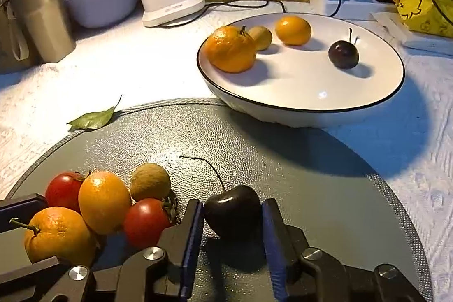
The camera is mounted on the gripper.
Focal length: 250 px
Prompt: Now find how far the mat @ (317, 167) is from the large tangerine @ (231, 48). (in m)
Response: 0.115 m

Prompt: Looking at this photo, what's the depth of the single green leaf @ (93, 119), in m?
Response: 0.208 m

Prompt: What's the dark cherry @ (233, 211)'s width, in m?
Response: 0.027 m

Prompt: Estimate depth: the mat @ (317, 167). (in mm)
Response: 151 mm

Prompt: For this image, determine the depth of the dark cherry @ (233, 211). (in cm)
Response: 11.6 cm

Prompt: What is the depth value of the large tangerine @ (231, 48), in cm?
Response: 19.7 cm

